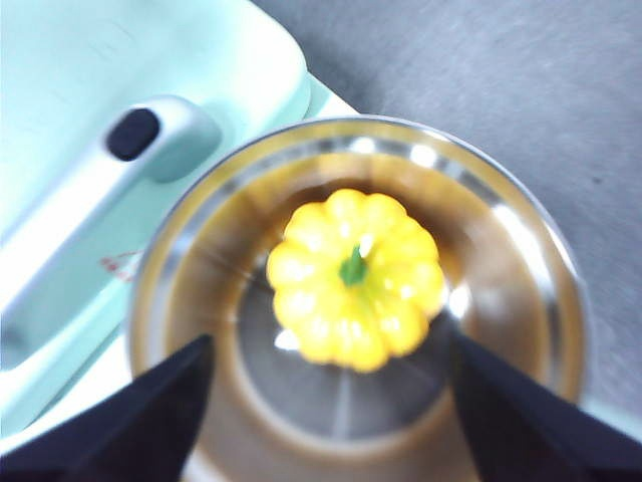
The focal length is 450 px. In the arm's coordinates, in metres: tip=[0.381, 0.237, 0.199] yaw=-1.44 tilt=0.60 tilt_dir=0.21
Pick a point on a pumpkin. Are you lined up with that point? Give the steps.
Pumpkin: pixel (357, 277)
Where the gripper would land if lowered vertically: (338, 347)
Offset right in the picture ≈ 0.008 m
Offset up in the picture ≈ 0.027 m
Picture right, in the arm's axes = (cos(yaw), sin(yaw)) = (cos(-1.44), sin(-1.44)) = (0.130, -0.991)
Picture up, in the arm's axes = (-sin(yaw), cos(yaw)) = (0.991, 0.130)
Move = offset right × picture right + offset up × picture up = 0.008 × (0.130, -0.991) + 0.027 × (0.991, 0.130) = (0.028, -0.004) m
Goal = tip + move = (0.381, 0.237) + (0.028, -0.004) = (0.409, 0.233) m
Length of the move = √(0.028² + (-0.004)²) = 0.028 m
Lined up (within 0.02 m)? 0.028 ≥ 0.02, so no
